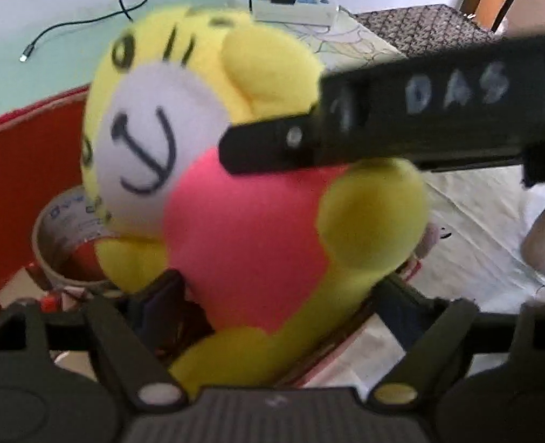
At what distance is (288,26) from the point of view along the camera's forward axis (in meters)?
0.560

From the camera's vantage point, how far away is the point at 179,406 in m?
0.059

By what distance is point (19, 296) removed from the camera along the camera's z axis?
0.718 feet

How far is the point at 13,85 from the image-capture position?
393 mm

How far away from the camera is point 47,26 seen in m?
0.475

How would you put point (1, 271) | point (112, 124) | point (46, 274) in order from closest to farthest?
1. point (112, 124)
2. point (46, 274)
3. point (1, 271)

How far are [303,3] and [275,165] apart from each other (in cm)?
52.9

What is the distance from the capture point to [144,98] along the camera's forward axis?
0.458 ft

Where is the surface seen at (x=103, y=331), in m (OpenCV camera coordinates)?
(-0.038, 0.026, 0.083)

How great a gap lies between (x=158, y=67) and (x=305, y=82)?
0.054 meters

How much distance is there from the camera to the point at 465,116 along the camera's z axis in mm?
63

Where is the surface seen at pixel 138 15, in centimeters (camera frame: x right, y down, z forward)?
(-20.7, -30.8, 52.5)

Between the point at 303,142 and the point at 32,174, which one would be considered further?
the point at 32,174

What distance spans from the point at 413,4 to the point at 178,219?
120.9 centimetres

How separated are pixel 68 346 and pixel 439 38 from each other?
111.7cm

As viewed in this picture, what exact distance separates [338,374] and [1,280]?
10.14 inches

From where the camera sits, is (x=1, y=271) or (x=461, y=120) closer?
(x=461, y=120)

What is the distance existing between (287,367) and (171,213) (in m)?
0.073

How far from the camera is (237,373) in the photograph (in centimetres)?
14.6

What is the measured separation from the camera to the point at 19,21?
1.454ft

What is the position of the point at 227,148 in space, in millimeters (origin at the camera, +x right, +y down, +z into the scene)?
(-15, -24, 132)

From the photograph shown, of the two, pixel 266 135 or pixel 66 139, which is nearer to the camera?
pixel 266 135

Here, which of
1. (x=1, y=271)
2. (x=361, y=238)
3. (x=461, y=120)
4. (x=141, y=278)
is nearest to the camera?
(x=461, y=120)
